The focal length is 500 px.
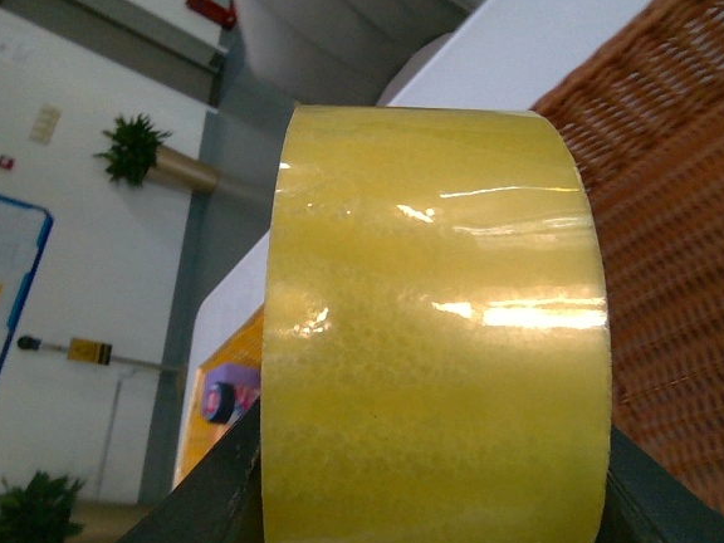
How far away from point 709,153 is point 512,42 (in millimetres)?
248

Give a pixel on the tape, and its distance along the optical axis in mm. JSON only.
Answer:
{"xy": [436, 346], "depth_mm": 67}

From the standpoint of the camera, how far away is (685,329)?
25.6 centimetres

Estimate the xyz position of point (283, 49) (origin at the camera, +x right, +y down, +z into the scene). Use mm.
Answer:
(-185, -524, 1183)

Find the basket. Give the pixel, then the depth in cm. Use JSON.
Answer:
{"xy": [689, 219], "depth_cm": 27.1}

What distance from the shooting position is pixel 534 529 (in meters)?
0.07

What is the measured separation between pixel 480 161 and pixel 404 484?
0.162 feet

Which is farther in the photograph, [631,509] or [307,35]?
[307,35]

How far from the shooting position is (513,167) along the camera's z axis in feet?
0.25

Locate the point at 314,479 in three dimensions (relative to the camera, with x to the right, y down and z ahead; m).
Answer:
(-0.006, 0.028, 0.067)

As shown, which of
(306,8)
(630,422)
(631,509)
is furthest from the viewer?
(306,8)

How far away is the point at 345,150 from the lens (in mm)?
79

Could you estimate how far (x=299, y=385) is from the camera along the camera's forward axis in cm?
6.7

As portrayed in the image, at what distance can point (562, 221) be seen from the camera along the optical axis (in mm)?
73

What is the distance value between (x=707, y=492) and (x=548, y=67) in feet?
1.08

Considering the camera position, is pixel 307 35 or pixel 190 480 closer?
pixel 190 480

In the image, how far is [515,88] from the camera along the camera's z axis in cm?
43.7

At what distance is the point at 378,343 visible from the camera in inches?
2.64

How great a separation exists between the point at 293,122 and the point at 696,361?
254 mm
